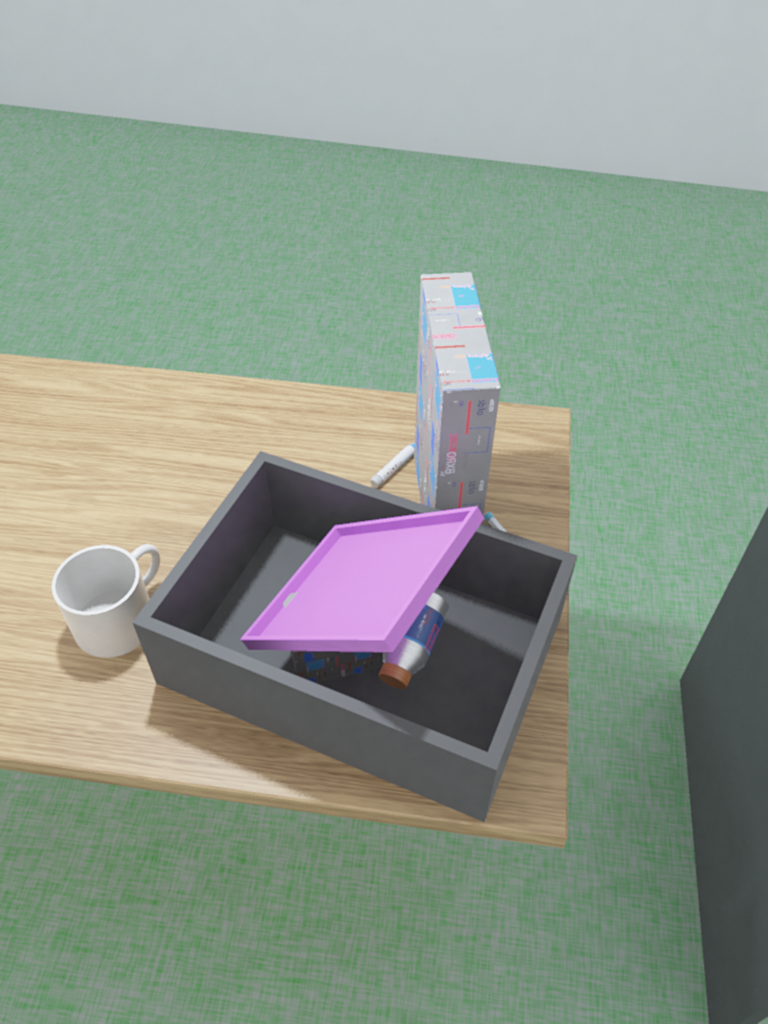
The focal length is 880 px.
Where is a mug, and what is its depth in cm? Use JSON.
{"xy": [101, 589], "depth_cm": 103.1}
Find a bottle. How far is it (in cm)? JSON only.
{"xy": [414, 644], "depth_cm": 86.9}
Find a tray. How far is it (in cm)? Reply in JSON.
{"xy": [364, 584], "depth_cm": 88.6}
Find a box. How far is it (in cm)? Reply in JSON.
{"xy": [454, 395], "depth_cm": 85.2}
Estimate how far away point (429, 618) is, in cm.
88.4
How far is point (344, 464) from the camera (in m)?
1.180
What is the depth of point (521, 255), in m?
2.721
